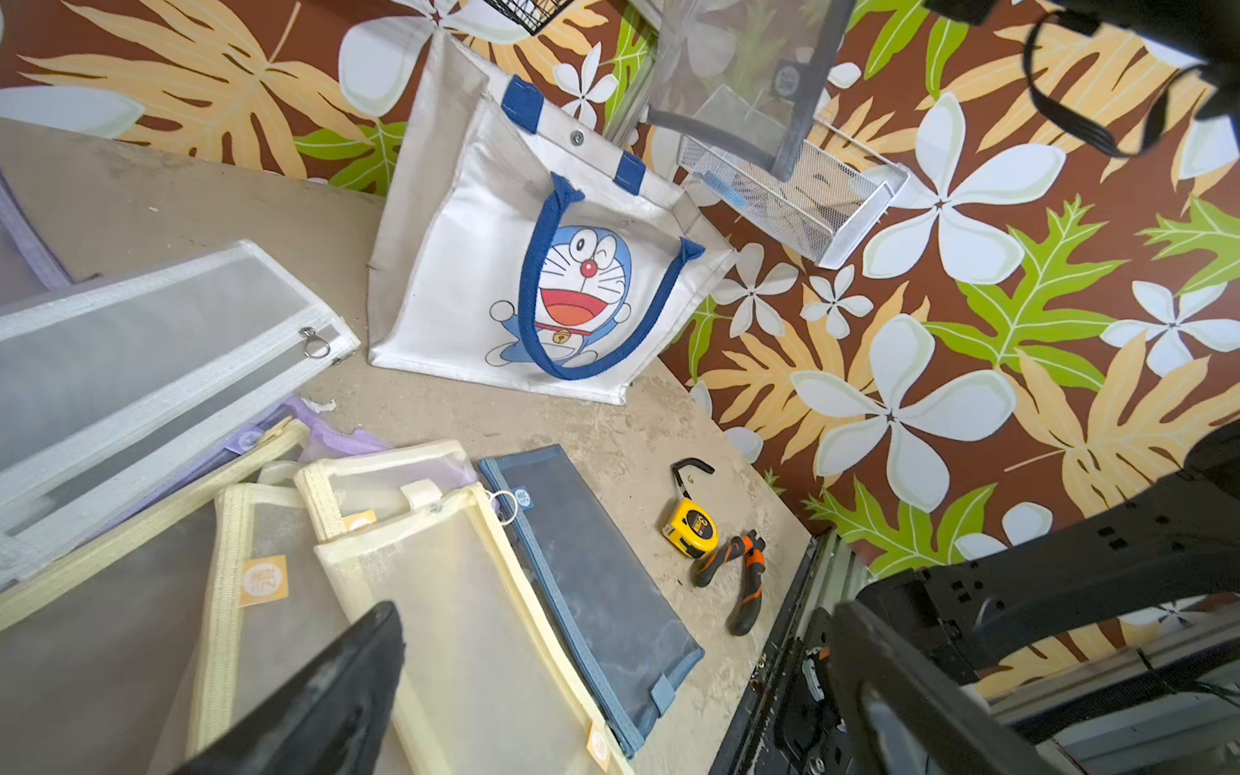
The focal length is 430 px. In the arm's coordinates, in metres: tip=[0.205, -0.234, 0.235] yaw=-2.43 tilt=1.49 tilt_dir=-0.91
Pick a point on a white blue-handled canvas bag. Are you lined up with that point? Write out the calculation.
White blue-handled canvas bag: pixel (469, 267)
Where the gripper would land if lowered straight down: below the image
Gap right in the image ≈ -0.090 m
Gap up in the image ≈ 0.300 m
Image right, in the arm's axes = (cos(yaw), sin(yaw)) = (cos(-2.43), sin(-2.43)) = (-0.757, -0.653)
Image up, in the arm's axes = (-sin(yaw), cos(yaw)) = (0.653, -0.757)
Move = gap right × image right + gap up × image up = -0.090 × (-0.757, -0.653) + 0.300 × (0.653, -0.757) = (0.264, -0.168) m
Goal = tip + move = (0.205, -0.234) + (0.264, -0.168) = (0.469, -0.402) m
Length of the move = √(0.264² + (-0.168)²) = 0.313 m
Lined up (within 0.02 m)? 0.313 ≥ 0.02, so no
